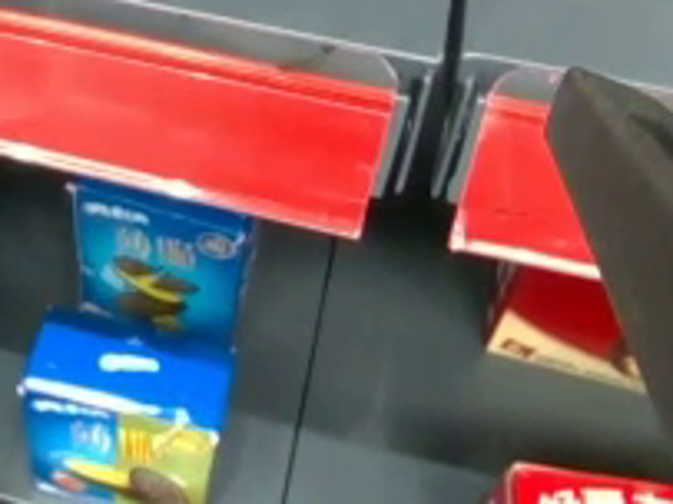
<question>Depth check: is the surface at (x=442, y=300) in front of the surface at (x=183, y=117) from the camera's point of view? Return a boolean.</question>
<answer>false</answer>
<question>Is the surface at (x=492, y=343) nearer to the point the photo was taken from than the surface at (x=475, y=87)? Return a boolean.</question>
<answer>false</answer>
<question>Q: distance between the surface at (x=442, y=300) and the surface at (x=18, y=475)? (in centimetres) No need to be exact. Digits only.</question>
<answer>30</answer>
<question>Guess how far the surface at (x=18, y=475) is from the lens. (in centimetres) No need to be exact. Digits only.</question>
<answer>64</answer>
<question>dist the surface at (x=183, y=117) to the surface at (x=193, y=379)? (in centimetres) No need to be exact. Digits only.</question>
<answer>29</answer>
<question>How much is the distance from the surface at (x=359, y=87) to the surface at (x=492, y=343)? (in centimetres) No need to be exact. Digits only.</question>
<answer>48</answer>
<question>Can you tell how far the surface at (x=193, y=379) is from the camera? (in centimetres) No need to be exact. Digits only.</question>
<answer>55</answer>
<question>Quick one: depth of the surface at (x=359, y=87)? (in centimetres) No need to be exact. Digits only.</question>
<answer>27</answer>
